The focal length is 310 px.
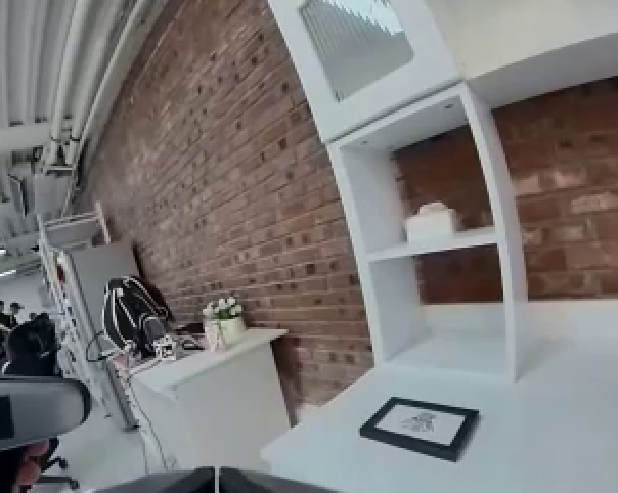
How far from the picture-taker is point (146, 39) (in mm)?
1615

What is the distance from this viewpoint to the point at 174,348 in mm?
1095

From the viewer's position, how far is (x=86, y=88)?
5.691 ft

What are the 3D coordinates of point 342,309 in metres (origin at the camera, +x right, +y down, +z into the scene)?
(0.126, 0.225, 1.130)

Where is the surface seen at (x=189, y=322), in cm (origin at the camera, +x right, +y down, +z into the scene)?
(-79.1, 49.8, 191.7)

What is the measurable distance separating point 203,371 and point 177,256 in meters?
1.056

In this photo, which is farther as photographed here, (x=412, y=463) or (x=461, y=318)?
(x=461, y=318)

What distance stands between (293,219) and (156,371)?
2.625 ft

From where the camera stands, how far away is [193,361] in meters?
1.062

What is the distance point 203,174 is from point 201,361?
3.066ft

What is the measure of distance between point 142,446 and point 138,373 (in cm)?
126.2

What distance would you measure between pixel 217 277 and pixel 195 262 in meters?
0.221

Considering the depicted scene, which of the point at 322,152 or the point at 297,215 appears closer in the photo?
the point at 322,152

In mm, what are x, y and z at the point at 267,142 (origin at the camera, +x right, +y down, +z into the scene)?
(-151, -411, 1218)

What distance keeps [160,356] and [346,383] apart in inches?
29.71

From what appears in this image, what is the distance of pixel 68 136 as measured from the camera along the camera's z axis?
216.2 centimetres

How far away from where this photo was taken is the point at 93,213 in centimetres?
259.7

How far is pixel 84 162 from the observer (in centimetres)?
282.1

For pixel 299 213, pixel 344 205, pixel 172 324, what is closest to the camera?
pixel 344 205

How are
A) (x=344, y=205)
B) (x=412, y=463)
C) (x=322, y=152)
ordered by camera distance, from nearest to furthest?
(x=412, y=463)
(x=344, y=205)
(x=322, y=152)

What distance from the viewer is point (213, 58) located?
1.302 metres

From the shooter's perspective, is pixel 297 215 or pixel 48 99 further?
pixel 48 99

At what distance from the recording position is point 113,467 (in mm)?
1450
